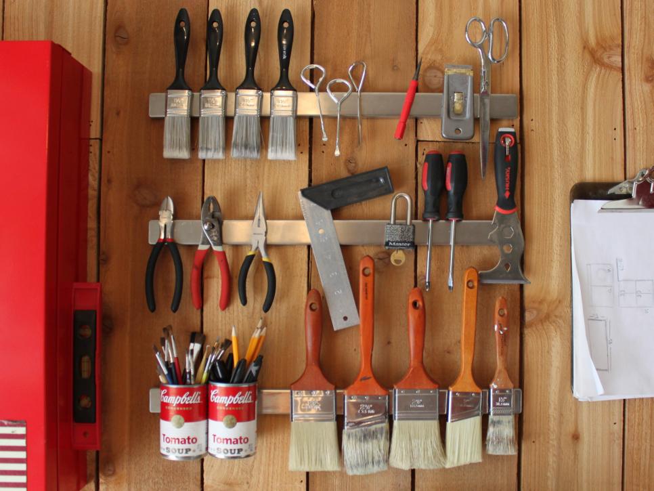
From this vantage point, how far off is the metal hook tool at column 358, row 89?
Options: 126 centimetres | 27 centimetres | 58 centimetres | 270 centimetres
126 centimetres

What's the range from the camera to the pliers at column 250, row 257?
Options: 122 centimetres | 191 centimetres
122 centimetres

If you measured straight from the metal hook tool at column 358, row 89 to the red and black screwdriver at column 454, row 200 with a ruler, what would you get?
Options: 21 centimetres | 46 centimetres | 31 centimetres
21 centimetres

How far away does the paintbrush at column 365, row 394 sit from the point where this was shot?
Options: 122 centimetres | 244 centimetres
122 centimetres

